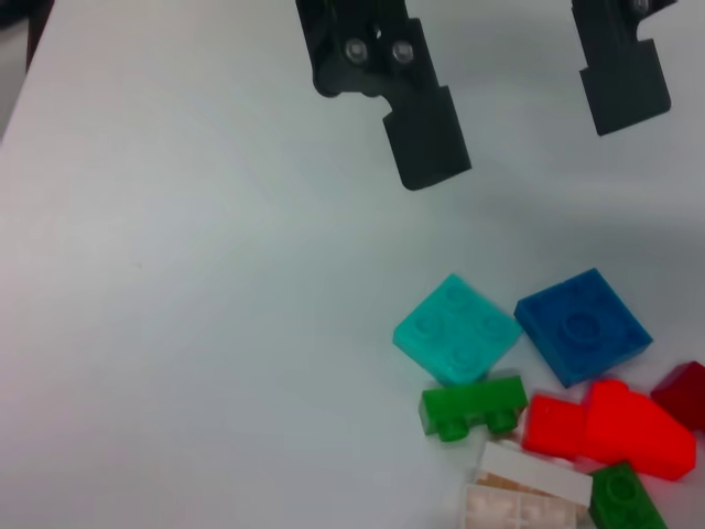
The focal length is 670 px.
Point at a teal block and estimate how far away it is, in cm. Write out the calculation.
Position in the image: (456, 333)
Edge pixels: (423, 301), (489, 367)
Span in pixels = √((489 − 423)² + (367 − 301)²) = 93 px
Actual span ≈ 3.1 cm
Distance = focal length × actual span ÷ span in pixels = 670 × 3.1 ÷ 93 = 22.3 cm
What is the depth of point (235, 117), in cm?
28.8
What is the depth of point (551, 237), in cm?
25.2
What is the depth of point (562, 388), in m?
0.22
